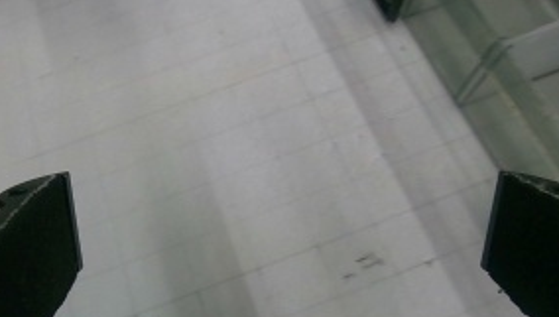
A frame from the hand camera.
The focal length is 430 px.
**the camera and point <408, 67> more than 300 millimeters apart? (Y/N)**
N

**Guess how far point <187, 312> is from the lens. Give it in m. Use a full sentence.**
The z-distance from the camera to point <187, 312> is 0.153 meters.

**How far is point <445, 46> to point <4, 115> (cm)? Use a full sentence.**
The distance from point <445, 46> to point <4, 115> is 19.1 centimeters.

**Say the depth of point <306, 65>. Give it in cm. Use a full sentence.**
Point <306, 65> is at a depth of 19.3 centimeters.

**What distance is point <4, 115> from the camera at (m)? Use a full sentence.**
From where the picture was taken, point <4, 115> is about 0.184 meters away.

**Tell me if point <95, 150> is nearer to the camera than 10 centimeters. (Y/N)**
N

